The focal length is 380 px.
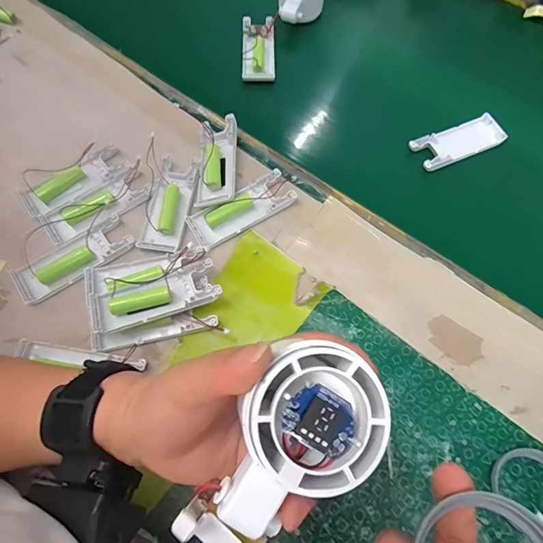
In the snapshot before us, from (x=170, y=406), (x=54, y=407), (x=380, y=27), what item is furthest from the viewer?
(x=380, y=27)

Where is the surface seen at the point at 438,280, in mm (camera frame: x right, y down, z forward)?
(154, 8, 351)

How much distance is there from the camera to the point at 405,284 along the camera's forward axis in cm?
35.1

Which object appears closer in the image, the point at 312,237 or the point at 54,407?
the point at 54,407

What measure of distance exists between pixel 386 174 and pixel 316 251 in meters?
0.56

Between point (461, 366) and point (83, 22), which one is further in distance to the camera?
point (83, 22)

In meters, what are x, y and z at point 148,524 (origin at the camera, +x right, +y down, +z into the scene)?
(-0.089, 0.183, 0.274)

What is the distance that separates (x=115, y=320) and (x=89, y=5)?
919 mm

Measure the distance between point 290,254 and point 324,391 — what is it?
0.735 feet

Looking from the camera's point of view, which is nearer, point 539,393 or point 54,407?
point 54,407

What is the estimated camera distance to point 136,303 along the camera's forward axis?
0.31m

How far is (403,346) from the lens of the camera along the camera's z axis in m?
0.33

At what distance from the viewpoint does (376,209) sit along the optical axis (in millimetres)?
866

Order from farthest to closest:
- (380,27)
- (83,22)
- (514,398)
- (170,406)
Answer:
(83,22)
(380,27)
(514,398)
(170,406)

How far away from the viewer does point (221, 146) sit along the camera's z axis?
0.39 m

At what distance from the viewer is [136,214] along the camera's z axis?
374 millimetres

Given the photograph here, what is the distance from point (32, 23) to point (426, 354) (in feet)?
1.96

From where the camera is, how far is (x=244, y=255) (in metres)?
0.36

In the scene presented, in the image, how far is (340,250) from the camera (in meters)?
0.36

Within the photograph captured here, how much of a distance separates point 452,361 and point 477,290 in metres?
0.07

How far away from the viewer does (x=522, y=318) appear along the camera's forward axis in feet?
1.12

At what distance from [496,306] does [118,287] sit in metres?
0.34

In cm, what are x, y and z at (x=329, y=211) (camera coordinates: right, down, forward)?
(5.8, -6.0, 37.9)
